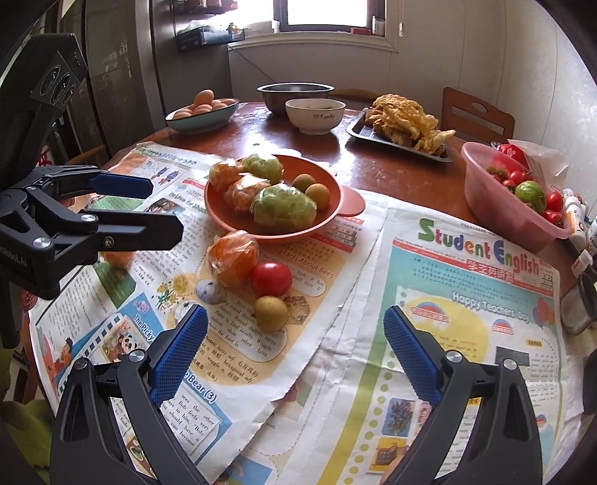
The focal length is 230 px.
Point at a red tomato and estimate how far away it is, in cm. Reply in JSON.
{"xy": [270, 278], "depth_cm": 15.5}
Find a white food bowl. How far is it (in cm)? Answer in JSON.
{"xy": [313, 115], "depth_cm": 34.8}
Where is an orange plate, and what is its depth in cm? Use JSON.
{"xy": [347, 202], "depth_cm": 20.6}
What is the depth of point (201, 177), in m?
0.289
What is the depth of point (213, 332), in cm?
15.0
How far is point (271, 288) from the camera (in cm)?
15.5
